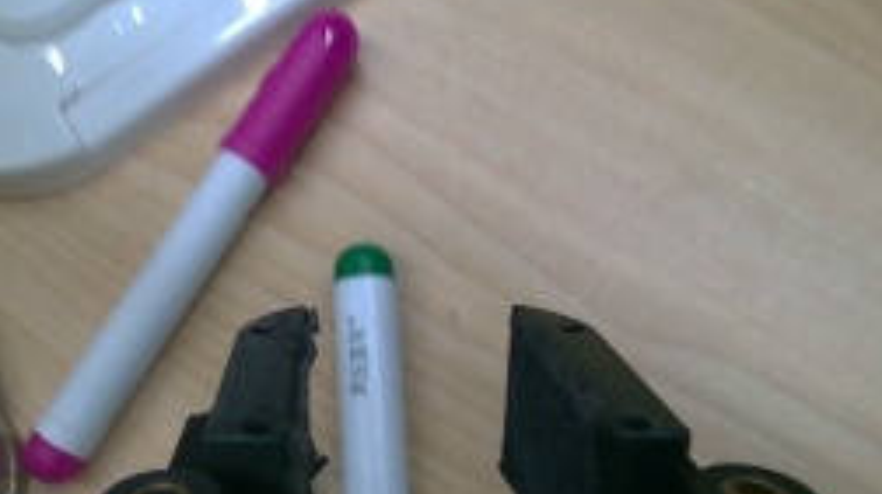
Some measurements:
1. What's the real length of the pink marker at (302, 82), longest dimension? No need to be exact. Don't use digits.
fourteen centimetres
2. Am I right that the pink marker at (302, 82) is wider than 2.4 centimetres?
no
